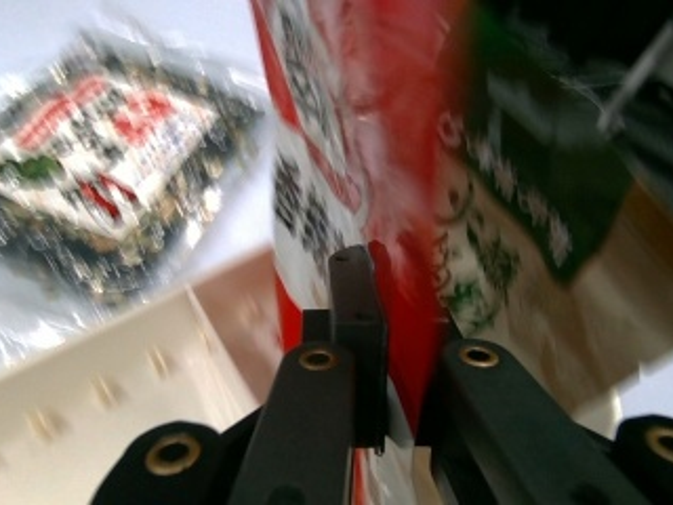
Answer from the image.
Does the surface at (11, 49) appear deeper in the image than the surface at (74, 470)? Answer: yes
Of the surface at (192, 144) and the surface at (520, 133), which has the smaller depth? Answer: the surface at (520, 133)
Where along the depth axis is the surface at (646, 76), counting from the camera? Answer: 131.8 centimeters
Find the distance between the surface at (461, 291) and the camera. Answer: 16.8 centimeters
What's the camera's distance to the surface at (24, 426)? Answer: 18.0 centimeters
